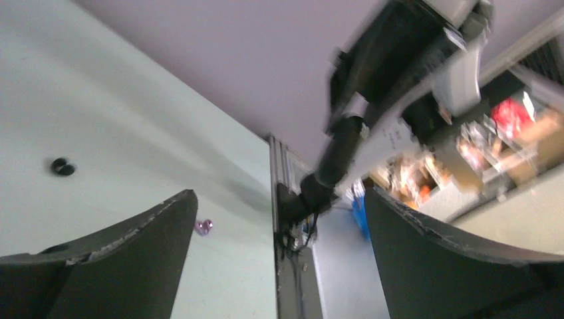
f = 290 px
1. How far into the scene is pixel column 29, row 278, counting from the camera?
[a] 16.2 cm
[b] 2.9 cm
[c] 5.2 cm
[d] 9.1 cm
[c] 5.2 cm
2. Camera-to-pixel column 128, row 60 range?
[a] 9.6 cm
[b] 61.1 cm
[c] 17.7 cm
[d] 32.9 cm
[b] 61.1 cm
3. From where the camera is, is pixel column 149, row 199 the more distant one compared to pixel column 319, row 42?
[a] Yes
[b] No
[b] No
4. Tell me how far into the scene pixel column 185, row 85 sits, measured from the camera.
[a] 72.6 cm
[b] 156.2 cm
[a] 72.6 cm
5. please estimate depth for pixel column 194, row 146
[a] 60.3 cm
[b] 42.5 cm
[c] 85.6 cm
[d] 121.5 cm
[a] 60.3 cm
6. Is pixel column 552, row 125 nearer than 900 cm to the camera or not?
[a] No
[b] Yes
[b] Yes
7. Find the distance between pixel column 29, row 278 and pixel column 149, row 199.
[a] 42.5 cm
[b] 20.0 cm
[a] 42.5 cm
